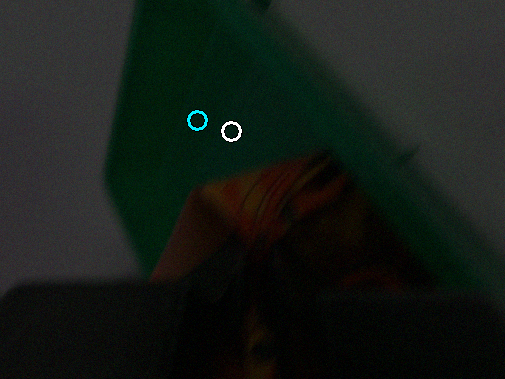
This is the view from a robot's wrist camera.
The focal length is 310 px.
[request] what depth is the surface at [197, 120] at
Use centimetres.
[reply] 28.3 centimeters
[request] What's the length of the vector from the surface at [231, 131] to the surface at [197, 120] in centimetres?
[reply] 5.0 centimeters
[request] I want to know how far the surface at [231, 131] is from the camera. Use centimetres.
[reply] 25.0 centimeters
